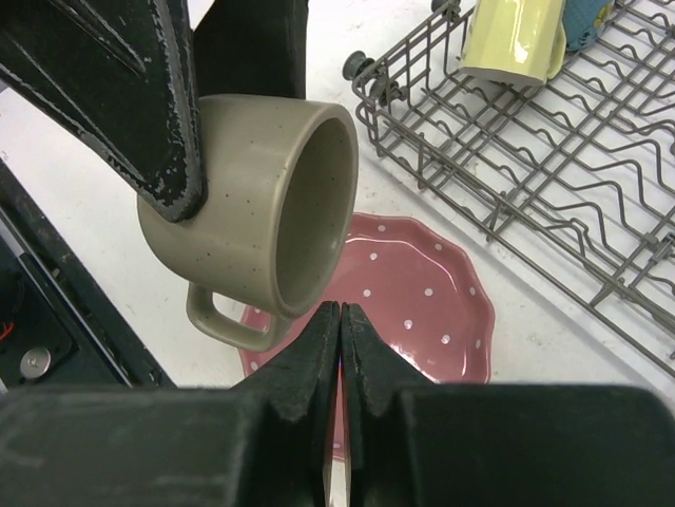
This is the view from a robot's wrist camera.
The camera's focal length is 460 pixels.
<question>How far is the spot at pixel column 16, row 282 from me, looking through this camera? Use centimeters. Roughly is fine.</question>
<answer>46 centimeters.</answer>
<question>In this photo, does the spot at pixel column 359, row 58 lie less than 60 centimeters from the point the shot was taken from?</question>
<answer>Yes.</answer>
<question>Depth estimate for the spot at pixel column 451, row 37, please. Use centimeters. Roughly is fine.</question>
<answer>52 centimeters or so.</answer>
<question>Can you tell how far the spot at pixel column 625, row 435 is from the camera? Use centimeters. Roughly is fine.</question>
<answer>I'd say 3 centimeters.</answer>
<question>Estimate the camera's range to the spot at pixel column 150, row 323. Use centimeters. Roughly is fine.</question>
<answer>44 centimeters, roughly.</answer>
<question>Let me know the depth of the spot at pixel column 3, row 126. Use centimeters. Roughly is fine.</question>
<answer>Close to 58 centimeters.</answer>
